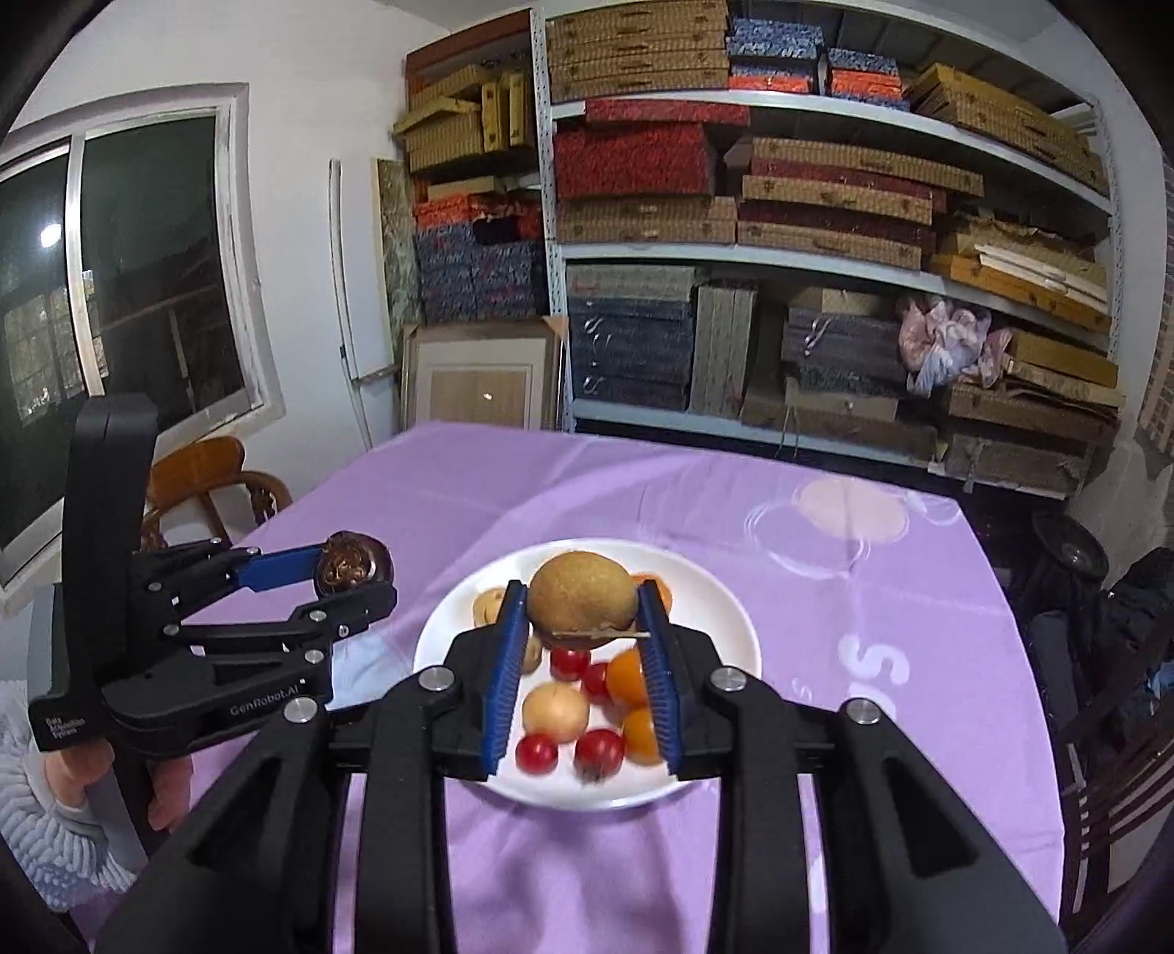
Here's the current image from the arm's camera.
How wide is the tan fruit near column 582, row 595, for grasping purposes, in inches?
Somewhere near 1.1 in.
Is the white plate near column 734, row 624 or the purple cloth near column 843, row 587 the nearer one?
The white plate is closer to the camera.
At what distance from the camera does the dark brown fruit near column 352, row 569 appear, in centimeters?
It's about 19.4 cm away.
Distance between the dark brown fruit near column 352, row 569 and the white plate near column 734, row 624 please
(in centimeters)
Roughly 27.7 cm in a straight line.
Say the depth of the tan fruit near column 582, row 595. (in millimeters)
That's 110 mm.
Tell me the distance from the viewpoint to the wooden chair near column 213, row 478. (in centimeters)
82.5 cm.
